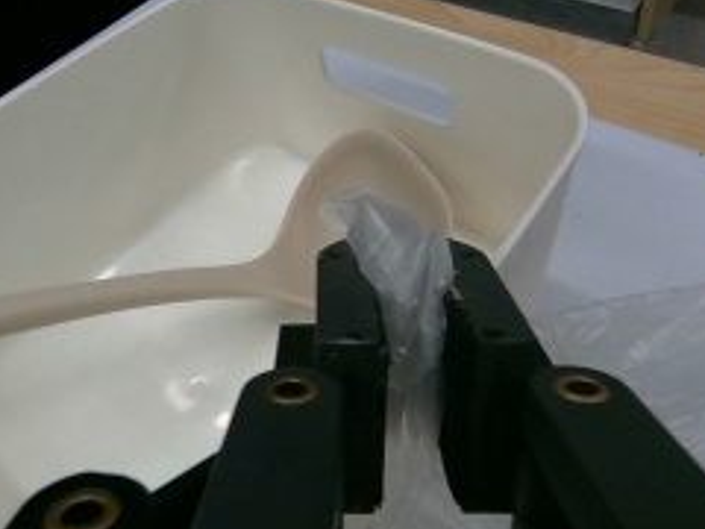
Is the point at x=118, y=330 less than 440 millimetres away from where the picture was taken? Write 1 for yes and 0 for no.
1
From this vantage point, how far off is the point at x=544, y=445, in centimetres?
7
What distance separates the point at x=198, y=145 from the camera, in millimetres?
321
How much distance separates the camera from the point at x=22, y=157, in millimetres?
259
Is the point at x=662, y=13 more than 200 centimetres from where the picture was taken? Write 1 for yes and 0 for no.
0
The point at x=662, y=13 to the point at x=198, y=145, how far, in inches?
55
